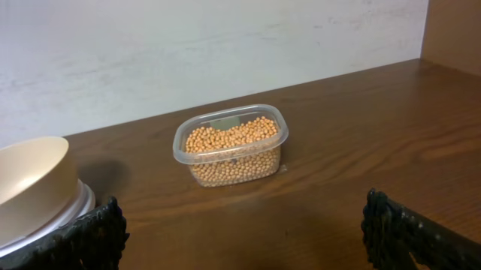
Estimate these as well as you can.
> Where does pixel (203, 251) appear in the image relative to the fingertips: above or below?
Below
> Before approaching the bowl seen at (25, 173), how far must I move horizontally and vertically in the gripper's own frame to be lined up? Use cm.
Left 31.6 cm; down 13.1 cm
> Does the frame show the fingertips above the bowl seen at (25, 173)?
No
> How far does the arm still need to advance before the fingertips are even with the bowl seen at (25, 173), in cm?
22.7 cm
